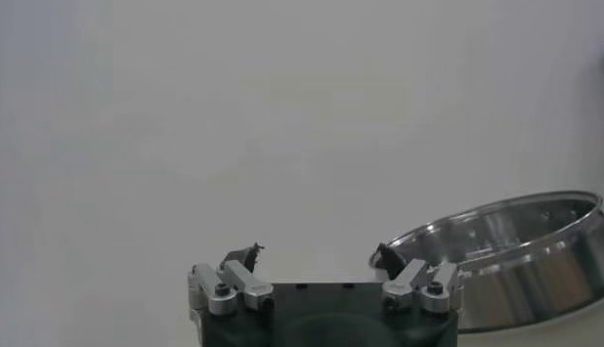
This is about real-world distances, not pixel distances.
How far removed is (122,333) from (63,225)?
0.26 m

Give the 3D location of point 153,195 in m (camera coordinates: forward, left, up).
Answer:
(0.692, 0.320, -0.046)

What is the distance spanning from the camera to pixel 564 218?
43.4 centimetres

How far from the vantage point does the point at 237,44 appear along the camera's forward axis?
72.7 centimetres

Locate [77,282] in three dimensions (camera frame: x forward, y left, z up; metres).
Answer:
(0.662, 0.468, -0.228)

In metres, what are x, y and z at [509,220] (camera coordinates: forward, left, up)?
(0.504, -0.329, -0.074)

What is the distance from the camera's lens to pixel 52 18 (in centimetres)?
66.4

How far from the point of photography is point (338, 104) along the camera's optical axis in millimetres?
761

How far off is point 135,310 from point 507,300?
0.69 meters

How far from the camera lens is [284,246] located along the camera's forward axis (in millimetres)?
710

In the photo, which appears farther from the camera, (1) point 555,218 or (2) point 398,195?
(2) point 398,195

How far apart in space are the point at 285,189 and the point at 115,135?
15.04 inches

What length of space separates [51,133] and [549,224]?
3.011 feet

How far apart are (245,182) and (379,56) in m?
0.45

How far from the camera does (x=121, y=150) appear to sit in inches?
26.99

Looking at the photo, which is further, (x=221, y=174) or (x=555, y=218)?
(x=221, y=174)

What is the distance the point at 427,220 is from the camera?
0.75 meters

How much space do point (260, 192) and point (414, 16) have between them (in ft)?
1.91

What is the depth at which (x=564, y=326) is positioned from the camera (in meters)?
0.29

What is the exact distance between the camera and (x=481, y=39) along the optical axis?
848mm
